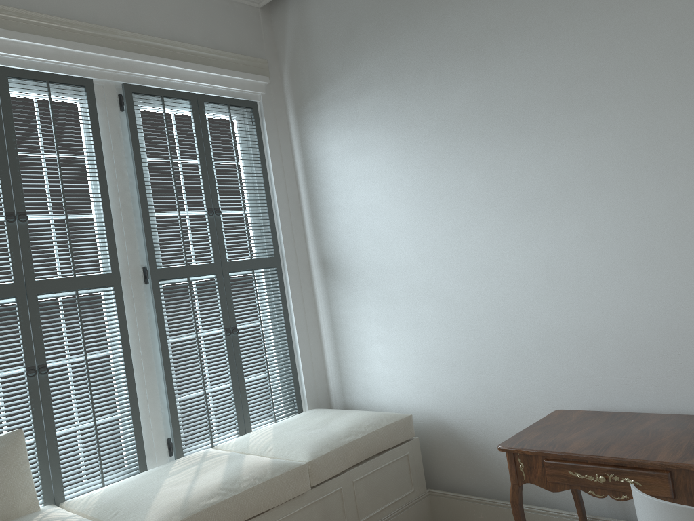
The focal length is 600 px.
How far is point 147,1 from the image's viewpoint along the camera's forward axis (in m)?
3.26

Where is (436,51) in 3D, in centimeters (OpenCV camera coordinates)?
(45, -106, 306)

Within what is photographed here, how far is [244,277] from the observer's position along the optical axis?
11.3 ft

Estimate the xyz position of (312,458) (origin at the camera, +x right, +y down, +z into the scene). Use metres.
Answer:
(-0.15, 0.88, 2.67)

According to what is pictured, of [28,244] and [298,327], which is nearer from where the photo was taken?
[28,244]

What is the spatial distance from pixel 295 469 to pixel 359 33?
2.35 meters

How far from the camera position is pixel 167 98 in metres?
3.25

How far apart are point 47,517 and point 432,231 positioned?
2142 mm

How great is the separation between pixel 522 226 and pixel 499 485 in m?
1.30

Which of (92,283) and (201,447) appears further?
(201,447)

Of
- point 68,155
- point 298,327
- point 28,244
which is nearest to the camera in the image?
point 28,244

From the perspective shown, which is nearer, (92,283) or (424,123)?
(92,283)

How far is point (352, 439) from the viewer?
2.88 meters

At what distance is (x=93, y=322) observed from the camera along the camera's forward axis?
2808 mm

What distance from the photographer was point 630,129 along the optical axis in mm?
2458

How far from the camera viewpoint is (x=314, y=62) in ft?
12.0

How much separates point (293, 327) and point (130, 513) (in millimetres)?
1625

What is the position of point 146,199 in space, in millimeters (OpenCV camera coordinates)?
(-1028, -310, 3076)

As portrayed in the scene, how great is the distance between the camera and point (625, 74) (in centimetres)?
246

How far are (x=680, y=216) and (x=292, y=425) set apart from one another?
6.92ft

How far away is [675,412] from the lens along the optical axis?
7.97 ft

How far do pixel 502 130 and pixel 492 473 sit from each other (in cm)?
170

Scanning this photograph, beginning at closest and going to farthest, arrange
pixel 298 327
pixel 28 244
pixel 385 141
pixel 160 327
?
pixel 28 244 < pixel 160 327 < pixel 385 141 < pixel 298 327
